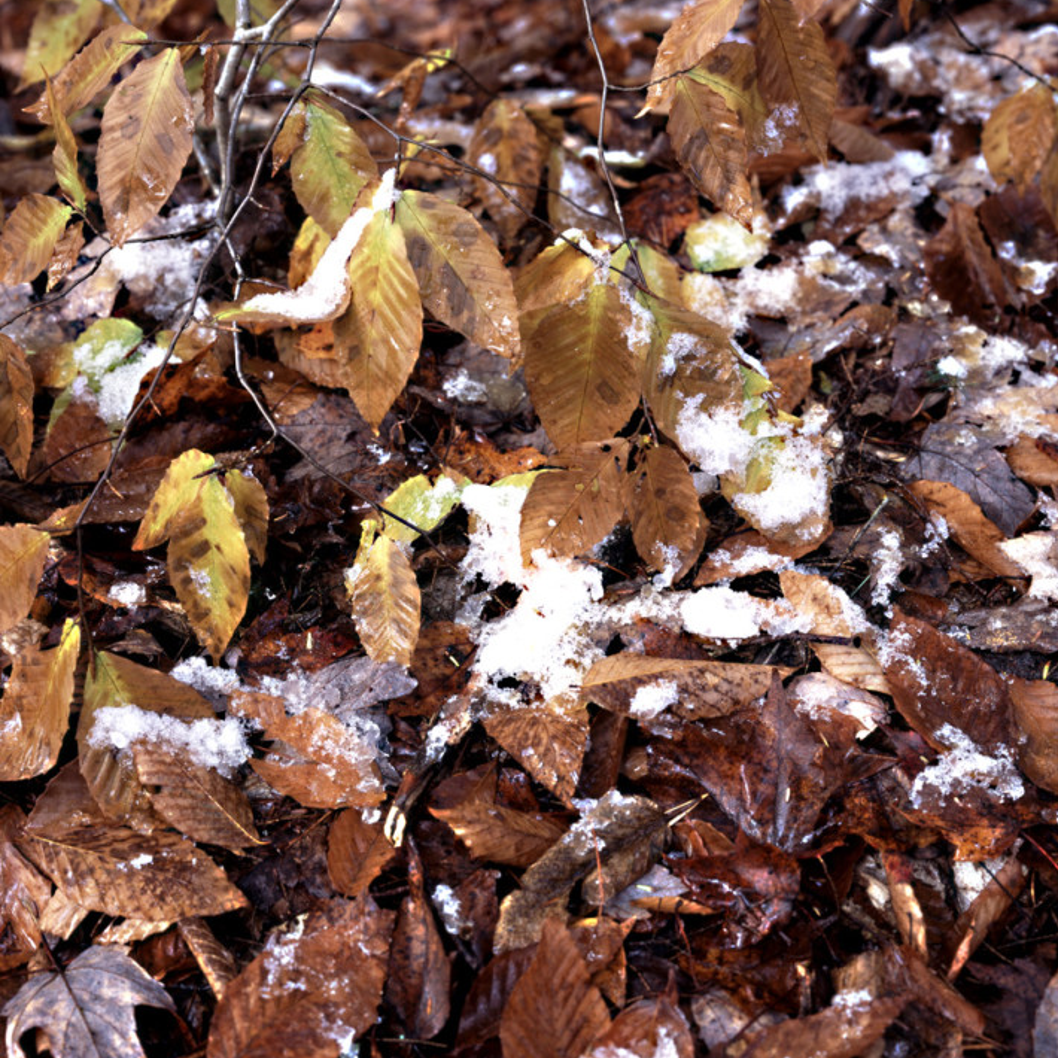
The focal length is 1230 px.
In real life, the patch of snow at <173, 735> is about 2 in long.
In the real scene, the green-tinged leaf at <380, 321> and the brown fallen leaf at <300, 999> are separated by 9 in, point to point.
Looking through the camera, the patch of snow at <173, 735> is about 18 in away.
